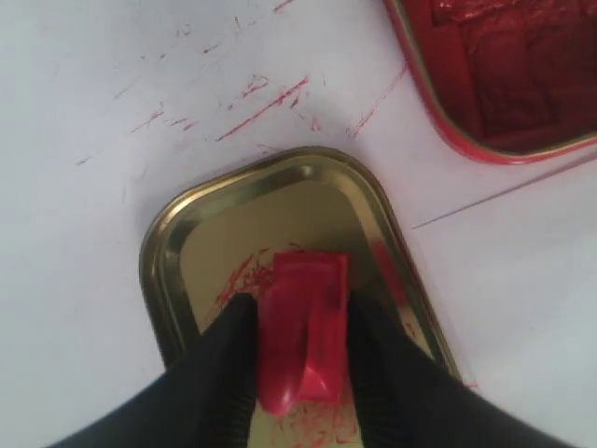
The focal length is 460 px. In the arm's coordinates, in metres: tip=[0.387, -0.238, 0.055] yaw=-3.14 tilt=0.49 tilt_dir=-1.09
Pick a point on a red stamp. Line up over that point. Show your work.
Red stamp: at (304, 327)
Going straight down, the gripper lands at: (303, 325)
Gap right in the picture: about 0.002 m
Gap up in the picture: about 0.002 m
Picture right, in the arm's axes = (cos(yaw), sin(yaw)) = (cos(-3.14), sin(-3.14)) = (-1.000, -0.002)
Picture up, in the arm's axes = (-sin(yaw), cos(yaw)) = (0.002, -1.000)
Move = gap right * picture right + gap up * picture up = 0.002 * (-1.000, -0.002) + 0.002 * (0.002, -1.000) = (-0.002, -0.002) m
New position = tip + move = (0.387, -0.238) + (-0.002, -0.002) = (0.385, -0.240) m
Length of the move = sqrt((-0.002)^2 + (-0.002)^2) = 0.003 m
Lined up to begin with (within 0.02 m)? 0.003 < 0.02, so yes
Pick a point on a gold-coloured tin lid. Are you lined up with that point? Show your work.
Gold-coloured tin lid: at (153, 272)
Going straight down, the gripper lands at: (303, 325)
Gap right in the picture: about -0.060 m
Gap up in the picture: about 0.010 m
Picture right, in the arm's axes = (cos(yaw), sin(yaw)) = (cos(-3.14), sin(-3.14)) = (-1.000, -0.002)
Picture up, in the arm's axes = (-sin(yaw), cos(yaw)) = (0.002, -1.000)
Move = gap right * picture right + gap up * picture up = -0.060 * (-1.000, -0.002) + 0.010 * (0.002, -1.000) = (0.060, -0.010) m
New position = tip + move = (0.387, -0.238) + (0.060, -0.010) = (0.447, -0.248) m
Length of the move = sqrt(0.060^2 + (-0.010)^2) = 0.061 m
Lined up (within 0.02 m)? 0.061 >= 0.02, so no
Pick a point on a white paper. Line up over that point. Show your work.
White paper: at (533, 281)
Going straight down, the gripper lands at: (303, 325)
Gap right in the picture: about 0.064 m
Gap up in the picture: about 0.010 m
Picture right, in the arm's axes = (cos(yaw), sin(yaw)) = (cos(-3.14), sin(-3.14)) = (-1.000, -0.002)
Picture up, in the arm's axes = (-sin(yaw), cos(yaw)) = (0.002, -1.000)
Move = gap right * picture right + gap up * picture up = 0.064 * (-1.000, -0.002) + 0.010 * (0.002, -1.000) = (-0.064, -0.010) m
New position = tip + move = (0.387, -0.238) + (-0.064, -0.010) = (0.323, -0.248) m
Length of the move = sqrt((-0.064)^2 + (-0.010)^2) = 0.065 m
Lined up to begin with (within 0.02 m)? 0.065 >= 0.02, so no
